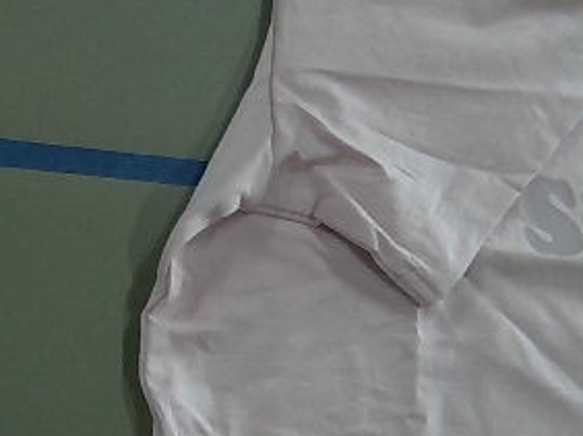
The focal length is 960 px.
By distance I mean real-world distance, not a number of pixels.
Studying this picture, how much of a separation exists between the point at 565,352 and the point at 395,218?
8.2cm

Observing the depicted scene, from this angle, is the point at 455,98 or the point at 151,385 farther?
the point at 455,98

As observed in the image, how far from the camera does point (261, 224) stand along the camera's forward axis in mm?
343

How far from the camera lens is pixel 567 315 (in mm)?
373

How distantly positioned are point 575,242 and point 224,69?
15.2cm

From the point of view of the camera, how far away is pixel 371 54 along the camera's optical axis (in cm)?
38.2

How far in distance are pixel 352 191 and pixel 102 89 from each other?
9.8 cm

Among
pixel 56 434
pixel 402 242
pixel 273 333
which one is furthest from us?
pixel 402 242

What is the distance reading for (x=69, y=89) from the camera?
1.111 feet

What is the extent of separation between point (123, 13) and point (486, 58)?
0.485 feet

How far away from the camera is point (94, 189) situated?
1.082ft

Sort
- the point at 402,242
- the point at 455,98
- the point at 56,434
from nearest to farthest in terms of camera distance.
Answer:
1. the point at 56,434
2. the point at 402,242
3. the point at 455,98

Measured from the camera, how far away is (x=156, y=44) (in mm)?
356

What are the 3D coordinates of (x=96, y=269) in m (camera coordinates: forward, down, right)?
(0.321, 0.017, -0.066)

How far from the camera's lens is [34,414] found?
0.982 feet

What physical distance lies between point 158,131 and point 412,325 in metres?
0.115

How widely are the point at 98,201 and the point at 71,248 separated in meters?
0.020

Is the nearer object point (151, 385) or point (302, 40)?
point (151, 385)

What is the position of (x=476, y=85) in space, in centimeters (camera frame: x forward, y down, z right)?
(39.3, -5.2, 7.3)

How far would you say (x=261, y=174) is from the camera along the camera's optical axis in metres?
0.346

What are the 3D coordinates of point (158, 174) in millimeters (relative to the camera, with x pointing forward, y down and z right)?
(339, -15, -47)

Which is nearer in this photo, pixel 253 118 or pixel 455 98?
pixel 253 118

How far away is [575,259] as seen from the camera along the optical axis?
1.255ft
